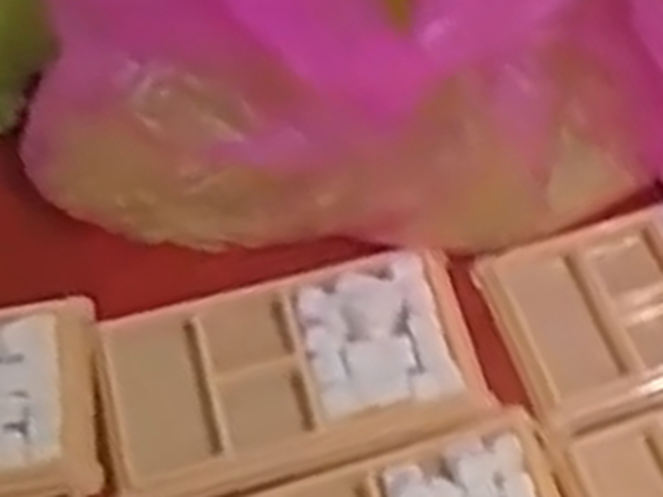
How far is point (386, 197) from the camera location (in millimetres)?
558

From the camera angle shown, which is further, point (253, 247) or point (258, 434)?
point (253, 247)

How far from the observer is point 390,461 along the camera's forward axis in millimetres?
513

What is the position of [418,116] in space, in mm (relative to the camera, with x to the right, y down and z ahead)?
(33, -51, 544)

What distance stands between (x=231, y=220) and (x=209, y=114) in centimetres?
4.8

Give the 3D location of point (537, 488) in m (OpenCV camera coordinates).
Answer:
(0.074, 0.086, 0.509)

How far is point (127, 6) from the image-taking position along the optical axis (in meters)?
0.530

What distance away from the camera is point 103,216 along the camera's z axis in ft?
1.926

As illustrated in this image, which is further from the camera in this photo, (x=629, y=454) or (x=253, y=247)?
(x=253, y=247)

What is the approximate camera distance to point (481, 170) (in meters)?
0.554

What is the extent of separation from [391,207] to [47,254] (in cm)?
13.7

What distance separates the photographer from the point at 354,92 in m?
0.520

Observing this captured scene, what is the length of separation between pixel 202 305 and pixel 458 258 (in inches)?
4.01

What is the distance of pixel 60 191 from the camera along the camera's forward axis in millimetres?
587

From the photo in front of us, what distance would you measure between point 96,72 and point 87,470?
0.146 metres

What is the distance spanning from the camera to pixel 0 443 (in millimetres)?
536

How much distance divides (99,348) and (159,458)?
2.26 inches

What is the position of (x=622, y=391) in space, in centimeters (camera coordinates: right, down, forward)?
(10.8, 5.3, 52.3)

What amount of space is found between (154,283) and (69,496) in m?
0.088

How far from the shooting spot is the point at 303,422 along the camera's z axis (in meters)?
0.531
